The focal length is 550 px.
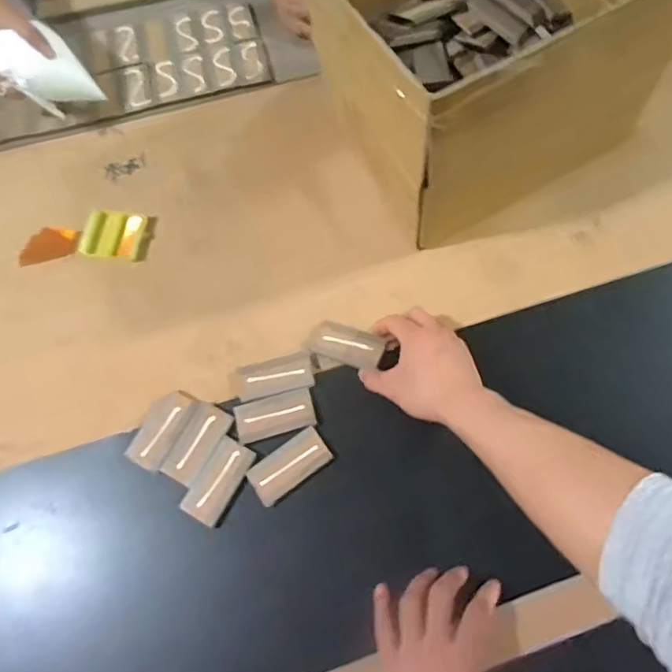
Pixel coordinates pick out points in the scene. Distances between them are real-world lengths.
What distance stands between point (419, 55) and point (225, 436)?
0.468 metres

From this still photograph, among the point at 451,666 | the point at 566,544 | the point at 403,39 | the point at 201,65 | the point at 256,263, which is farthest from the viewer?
the point at 201,65

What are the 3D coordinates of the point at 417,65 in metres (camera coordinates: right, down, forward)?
(0.093, -0.306, 0.597)

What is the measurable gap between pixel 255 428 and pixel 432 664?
0.262 meters

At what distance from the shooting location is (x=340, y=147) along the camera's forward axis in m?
0.662

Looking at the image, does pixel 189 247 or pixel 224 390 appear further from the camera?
pixel 189 247

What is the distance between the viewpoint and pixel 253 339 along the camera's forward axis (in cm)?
63.4

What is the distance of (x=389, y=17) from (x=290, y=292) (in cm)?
32.7

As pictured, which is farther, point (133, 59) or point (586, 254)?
point (133, 59)

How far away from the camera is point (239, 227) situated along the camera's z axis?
677 millimetres

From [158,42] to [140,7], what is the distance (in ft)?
0.309

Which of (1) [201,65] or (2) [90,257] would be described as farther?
(1) [201,65]

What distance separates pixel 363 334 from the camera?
592mm

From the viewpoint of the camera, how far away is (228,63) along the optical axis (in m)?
0.741

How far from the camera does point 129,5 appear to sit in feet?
2.644

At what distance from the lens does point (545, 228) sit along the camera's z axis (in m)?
0.630

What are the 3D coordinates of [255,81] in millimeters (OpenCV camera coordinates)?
(-108, -348, 733)

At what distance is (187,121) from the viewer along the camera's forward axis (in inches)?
28.76

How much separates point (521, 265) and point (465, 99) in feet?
0.807

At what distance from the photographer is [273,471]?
1.838 feet

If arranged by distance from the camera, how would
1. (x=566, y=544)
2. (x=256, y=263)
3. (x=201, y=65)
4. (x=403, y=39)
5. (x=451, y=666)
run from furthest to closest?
(x=201, y=65)
(x=256, y=263)
(x=403, y=39)
(x=451, y=666)
(x=566, y=544)

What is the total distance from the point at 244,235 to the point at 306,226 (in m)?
0.077

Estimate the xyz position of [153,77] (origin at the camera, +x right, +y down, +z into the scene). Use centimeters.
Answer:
(-24.9, -35.7, 74.9)
